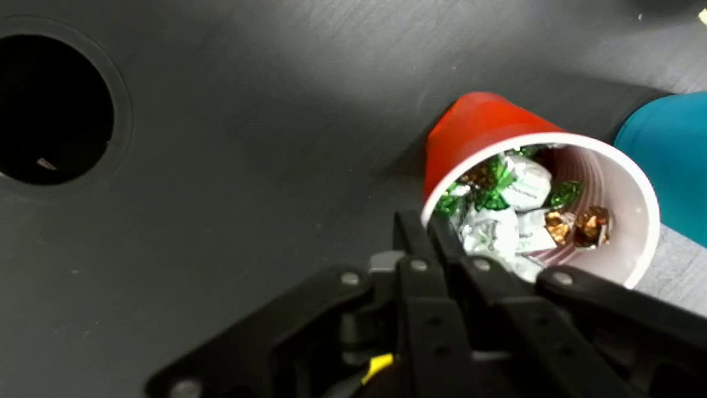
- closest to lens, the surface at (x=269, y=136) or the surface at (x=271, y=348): surface at (x=271, y=348)
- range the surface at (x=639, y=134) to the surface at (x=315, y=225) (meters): 0.173
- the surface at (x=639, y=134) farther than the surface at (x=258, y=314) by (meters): 0.151
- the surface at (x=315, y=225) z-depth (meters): 0.271
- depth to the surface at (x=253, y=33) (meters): 0.241
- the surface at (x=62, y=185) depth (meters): 0.252
